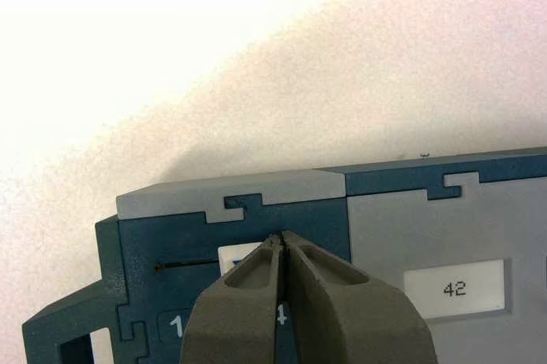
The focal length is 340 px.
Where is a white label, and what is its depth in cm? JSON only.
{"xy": [456, 290], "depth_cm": 15.7}
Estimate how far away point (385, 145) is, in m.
0.237
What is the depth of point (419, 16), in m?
0.231
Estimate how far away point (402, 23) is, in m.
0.230
